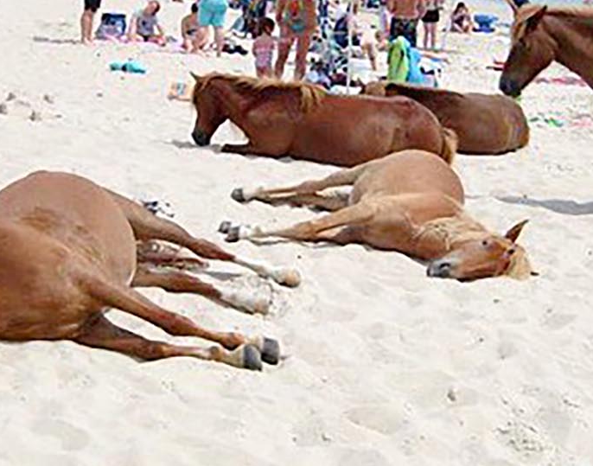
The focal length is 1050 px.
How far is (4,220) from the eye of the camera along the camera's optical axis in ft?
15.7

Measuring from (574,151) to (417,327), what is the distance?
750cm

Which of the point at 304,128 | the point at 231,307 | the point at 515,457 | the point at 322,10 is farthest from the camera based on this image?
the point at 322,10

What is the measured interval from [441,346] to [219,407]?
1377 millimetres

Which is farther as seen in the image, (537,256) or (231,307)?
(537,256)

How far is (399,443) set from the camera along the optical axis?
4121 millimetres

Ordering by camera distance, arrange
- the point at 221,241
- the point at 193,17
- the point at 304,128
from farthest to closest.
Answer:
the point at 193,17, the point at 304,128, the point at 221,241

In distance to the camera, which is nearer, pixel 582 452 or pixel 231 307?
pixel 582 452

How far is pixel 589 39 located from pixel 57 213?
5587 millimetres

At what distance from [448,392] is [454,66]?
17.6 metres

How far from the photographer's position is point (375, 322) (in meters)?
5.46

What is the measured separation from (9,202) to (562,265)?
12.2ft

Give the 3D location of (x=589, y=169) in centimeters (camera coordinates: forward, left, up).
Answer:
(1122, -314, 68)

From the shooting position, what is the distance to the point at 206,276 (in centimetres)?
599

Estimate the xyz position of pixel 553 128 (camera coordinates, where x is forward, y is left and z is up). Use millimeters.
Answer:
(14164, -3475, 1414)

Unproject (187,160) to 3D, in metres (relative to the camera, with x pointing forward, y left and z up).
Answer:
(8.95, 0.93, 0.62)

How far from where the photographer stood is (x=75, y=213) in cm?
504

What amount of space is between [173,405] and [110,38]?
15.3 meters

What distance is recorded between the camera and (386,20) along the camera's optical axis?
23.4 meters

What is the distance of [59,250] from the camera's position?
4637 millimetres

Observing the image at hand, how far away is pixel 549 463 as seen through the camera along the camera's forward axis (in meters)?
4.09

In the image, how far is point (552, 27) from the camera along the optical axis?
8.91 m

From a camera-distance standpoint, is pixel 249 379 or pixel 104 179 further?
pixel 104 179
